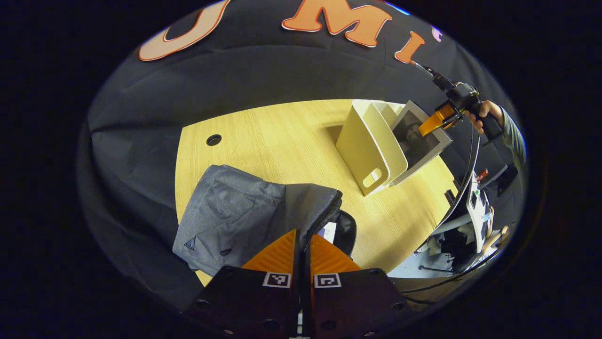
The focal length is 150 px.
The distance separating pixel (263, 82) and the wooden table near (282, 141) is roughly 0.27 metres.
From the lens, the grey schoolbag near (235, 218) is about 0.29 metres away.
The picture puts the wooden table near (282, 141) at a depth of 0.49 metres.
